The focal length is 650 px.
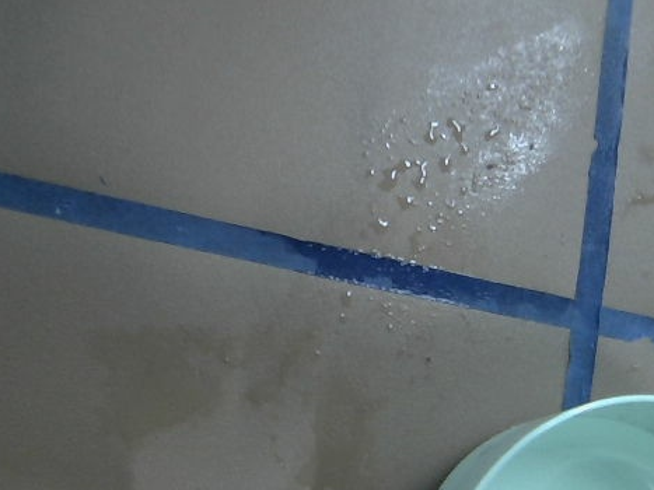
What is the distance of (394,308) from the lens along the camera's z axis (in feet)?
0.651

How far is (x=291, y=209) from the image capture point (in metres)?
0.197

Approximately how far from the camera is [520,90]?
219mm

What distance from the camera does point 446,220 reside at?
8.12 inches

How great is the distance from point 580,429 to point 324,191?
10.3cm

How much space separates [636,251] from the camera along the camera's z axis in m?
0.217

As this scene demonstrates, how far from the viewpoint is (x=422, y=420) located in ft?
0.637

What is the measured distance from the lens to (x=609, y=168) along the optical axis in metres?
0.220

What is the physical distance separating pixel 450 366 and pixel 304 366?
0.149 feet

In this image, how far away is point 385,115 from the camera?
20.8 centimetres

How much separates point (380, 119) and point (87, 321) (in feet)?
0.348

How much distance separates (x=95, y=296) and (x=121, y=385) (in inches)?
1.02

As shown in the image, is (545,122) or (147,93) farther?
(545,122)

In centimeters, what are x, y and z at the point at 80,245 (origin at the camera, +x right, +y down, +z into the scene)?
(-6.9, 0.0, 18.5)

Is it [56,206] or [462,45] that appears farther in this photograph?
[462,45]

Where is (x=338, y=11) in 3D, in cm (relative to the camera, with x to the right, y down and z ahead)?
(0.4, -7.4, 21.1)

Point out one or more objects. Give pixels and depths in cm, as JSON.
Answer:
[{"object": "blue tape cross", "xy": [588, 312], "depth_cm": 21.0}]

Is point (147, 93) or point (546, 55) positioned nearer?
point (147, 93)
